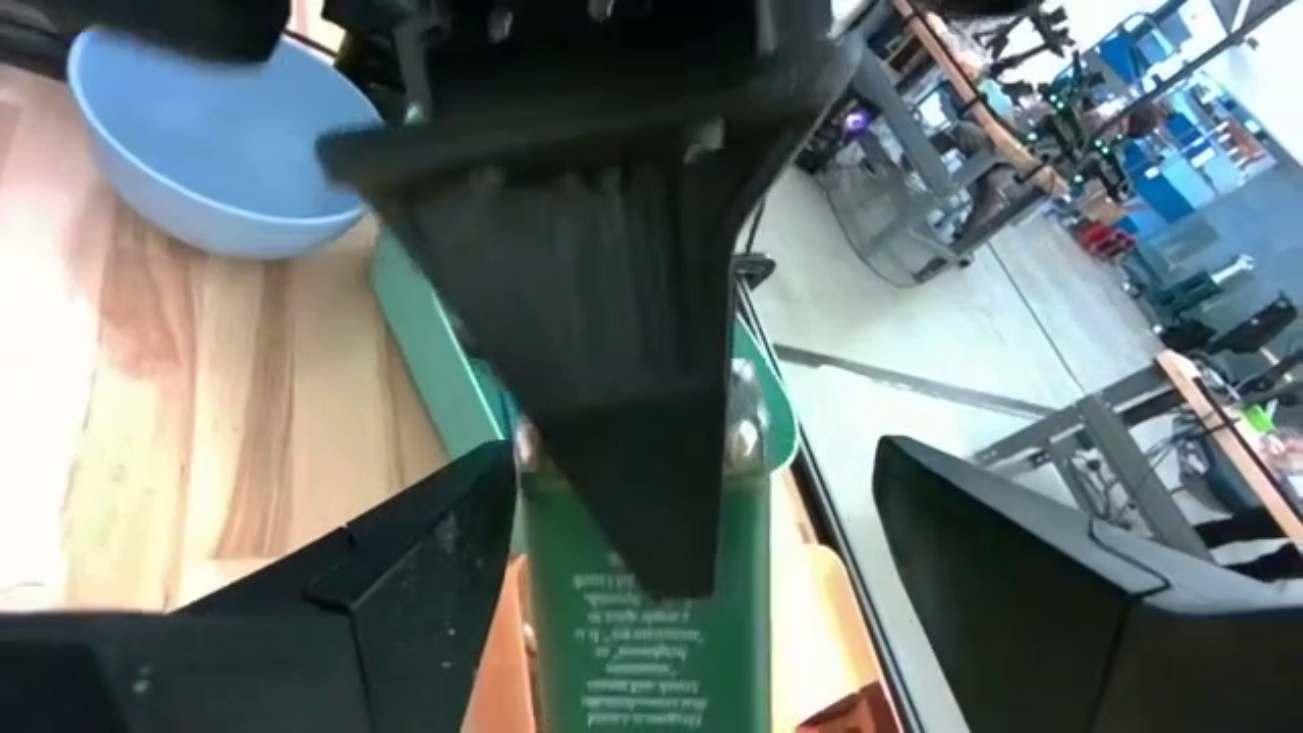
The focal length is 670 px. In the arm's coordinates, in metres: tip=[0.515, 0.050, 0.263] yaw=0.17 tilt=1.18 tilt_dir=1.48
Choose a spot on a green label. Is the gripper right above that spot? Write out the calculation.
Green label: pixel (632, 609)
Going straight down, the gripper lands at: (712, 473)
Offset right in the picture: about -0.002 m
Offset up in the picture: about -0.015 m
Picture right, in the arm's axes = (cos(yaw), sin(yaw)) = (cos(0.17), sin(0.17)) = (0.986, 0.169)
Picture up, in the arm's axes = (-sin(yaw), cos(yaw)) = (-0.169, 0.986)
Move = offset right * picture right + offset up * picture up = -0.002 * (0.986, 0.169) + (-0.015) * (-0.169, 0.986) = (0.001, -0.015) m
Goal = tip + move = (0.515, 0.050) + (0.001, -0.015) = (0.516, 0.035) m
Distance to move = sqrt(0.001^2 + (-0.015)^2) = 0.015 m
Lined up (within 0.02 m)? 0.015 < 0.02, so yes
